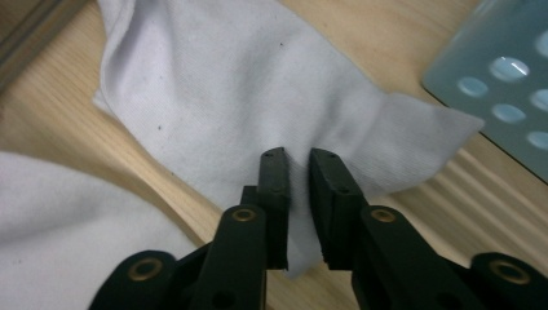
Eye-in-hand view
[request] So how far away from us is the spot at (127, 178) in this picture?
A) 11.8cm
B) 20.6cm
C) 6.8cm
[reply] A)
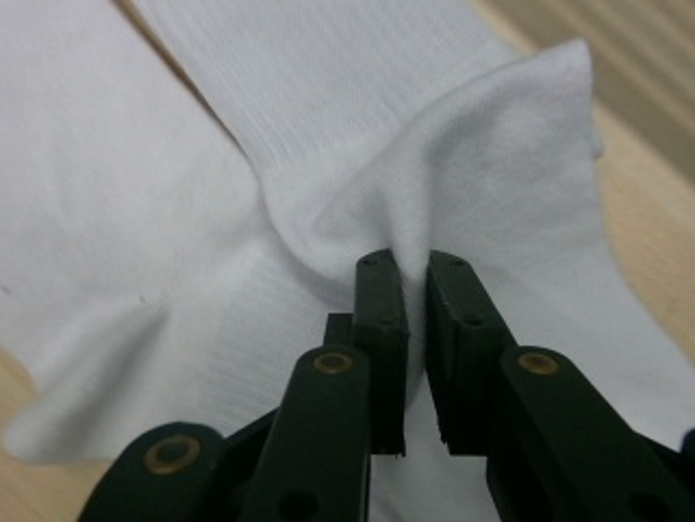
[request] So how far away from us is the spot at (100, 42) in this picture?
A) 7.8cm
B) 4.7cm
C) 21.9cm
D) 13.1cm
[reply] D)
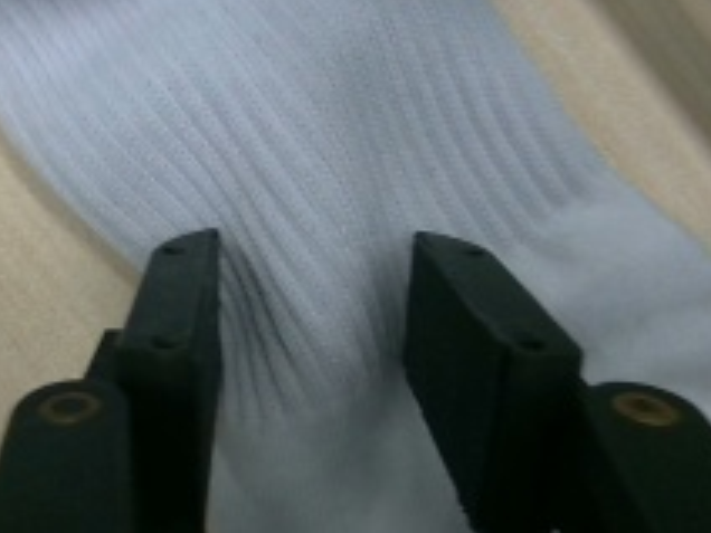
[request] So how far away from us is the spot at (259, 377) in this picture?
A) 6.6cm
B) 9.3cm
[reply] B)
